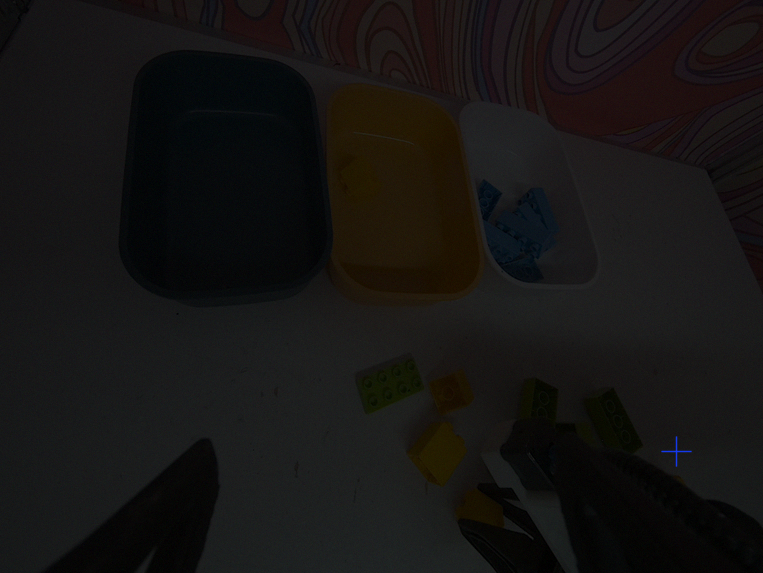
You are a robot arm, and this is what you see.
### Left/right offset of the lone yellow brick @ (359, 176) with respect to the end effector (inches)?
0.8 left

